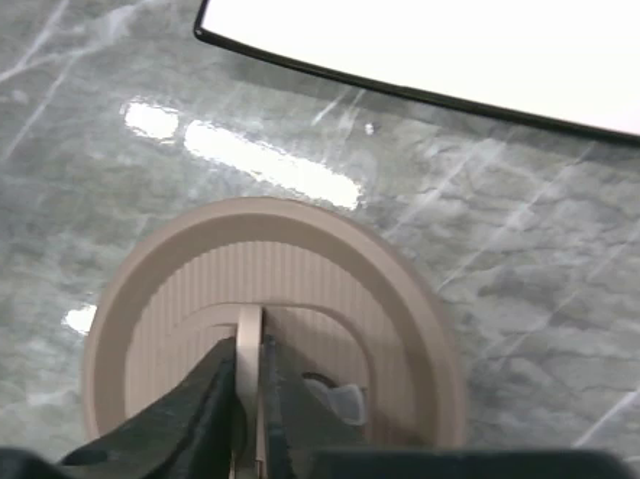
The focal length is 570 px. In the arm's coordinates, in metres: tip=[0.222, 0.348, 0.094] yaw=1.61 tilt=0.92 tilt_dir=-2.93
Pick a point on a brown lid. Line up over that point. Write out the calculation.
Brown lid: at (352, 316)
Going straight down, the gripper lands at: (248, 355)
Error right in the image ≈ 0.025 m
Error up in the image ≈ 0.010 m
Image right, in the arm's axes = (cos(yaw), sin(yaw)) = (cos(1.61), sin(1.61)) = (-0.039, 0.999)
Image up, in the arm's axes = (-sin(yaw), cos(yaw)) = (-0.999, -0.039)
Move = error right · image right + error up · image up = 0.025 · (-0.039, 0.999) + 0.010 · (-0.999, -0.039) = (-0.011, 0.025) m
Target = tip + move = (0.222, 0.348) + (-0.011, 0.025) = (0.211, 0.373) m
Length of the move = √((-0.011)² + 0.025²) = 0.027 m
Lined up before the move (within 0.02 m)? 0.027 ≥ 0.02, so no
